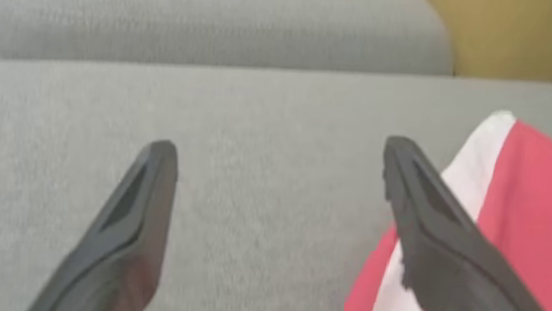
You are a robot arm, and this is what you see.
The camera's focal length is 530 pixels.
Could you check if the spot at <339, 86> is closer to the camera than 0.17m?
Nope.
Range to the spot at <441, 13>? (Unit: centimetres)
74.1
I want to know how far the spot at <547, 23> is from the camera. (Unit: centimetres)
61.8
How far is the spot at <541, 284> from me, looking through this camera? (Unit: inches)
10.4
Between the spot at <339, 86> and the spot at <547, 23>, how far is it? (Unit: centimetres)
36.5
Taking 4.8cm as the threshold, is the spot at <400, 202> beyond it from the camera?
Yep.
